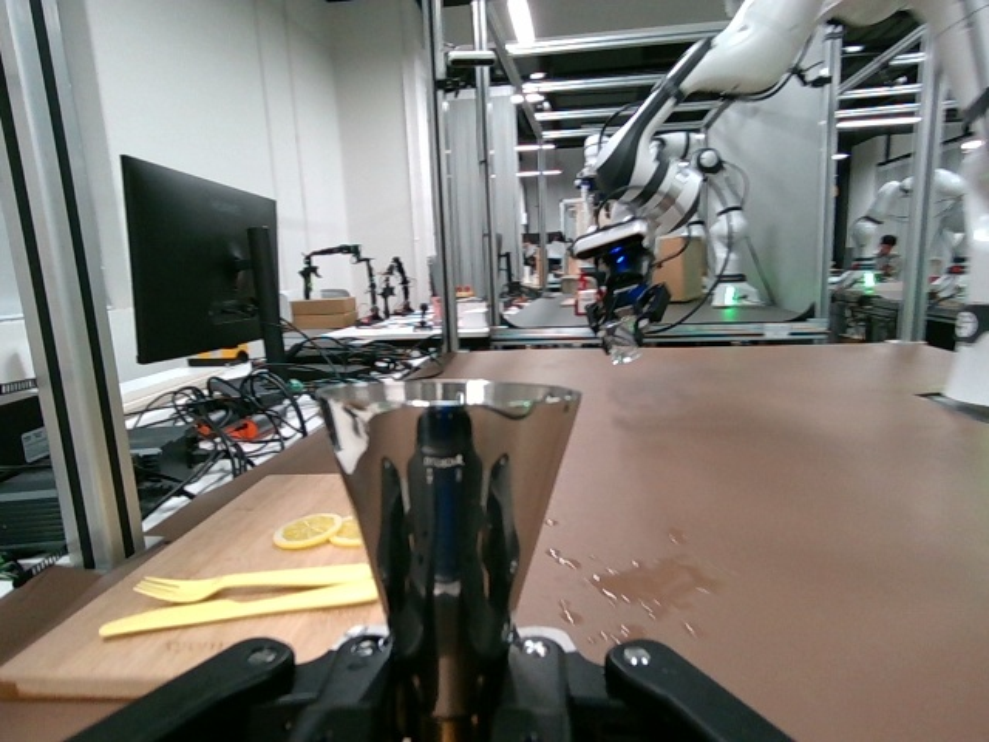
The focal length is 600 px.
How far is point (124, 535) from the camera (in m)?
0.488
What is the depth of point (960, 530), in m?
0.489
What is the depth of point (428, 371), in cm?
141.0
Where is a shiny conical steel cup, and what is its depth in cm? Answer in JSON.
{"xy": [448, 462], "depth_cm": 8.3}
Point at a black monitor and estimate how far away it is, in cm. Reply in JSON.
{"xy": [204, 254], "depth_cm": 110.4}
